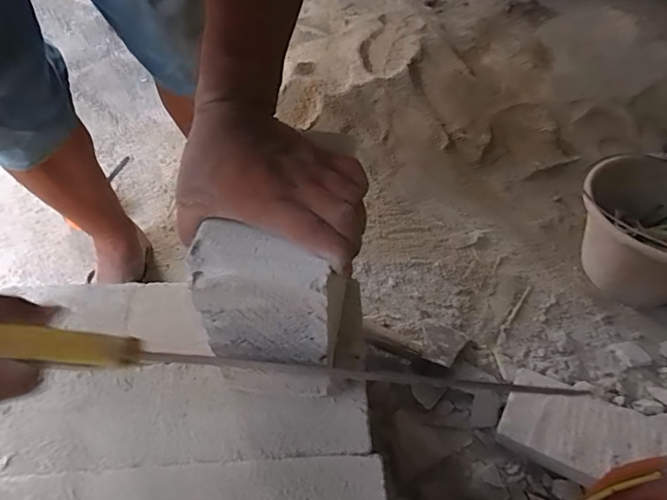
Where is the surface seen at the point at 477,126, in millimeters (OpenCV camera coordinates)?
(315, -270, 1026)

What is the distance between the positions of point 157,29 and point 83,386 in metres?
0.372

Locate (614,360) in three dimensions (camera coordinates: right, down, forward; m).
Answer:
(0.423, 0.165, 0.712)

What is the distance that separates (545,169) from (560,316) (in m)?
0.365

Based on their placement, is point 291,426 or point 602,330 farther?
point 602,330

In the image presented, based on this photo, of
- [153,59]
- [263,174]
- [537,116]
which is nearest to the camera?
[263,174]

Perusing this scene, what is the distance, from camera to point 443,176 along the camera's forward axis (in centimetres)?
96.5

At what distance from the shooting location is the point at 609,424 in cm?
58.5

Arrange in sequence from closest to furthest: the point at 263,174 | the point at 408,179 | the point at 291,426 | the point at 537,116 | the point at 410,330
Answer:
the point at 263,174 < the point at 291,426 < the point at 410,330 < the point at 408,179 < the point at 537,116

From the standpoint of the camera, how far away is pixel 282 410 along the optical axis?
1.518ft

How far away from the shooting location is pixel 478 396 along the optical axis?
65.4 centimetres

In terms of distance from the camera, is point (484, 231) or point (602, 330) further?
point (484, 231)

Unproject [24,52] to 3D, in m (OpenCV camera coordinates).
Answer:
(-0.304, -0.195, 0.474)

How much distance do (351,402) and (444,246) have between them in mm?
461

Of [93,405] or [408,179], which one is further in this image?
[408,179]

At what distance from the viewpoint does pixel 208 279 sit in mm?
328

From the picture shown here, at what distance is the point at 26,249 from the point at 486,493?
0.817m

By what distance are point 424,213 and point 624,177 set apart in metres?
0.364

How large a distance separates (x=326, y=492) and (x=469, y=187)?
702 mm

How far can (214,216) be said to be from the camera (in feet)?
1.107

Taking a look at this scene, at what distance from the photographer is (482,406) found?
0.649 meters

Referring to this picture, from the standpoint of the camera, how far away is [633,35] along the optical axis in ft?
3.915

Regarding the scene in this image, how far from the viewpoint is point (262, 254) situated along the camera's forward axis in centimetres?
32.5
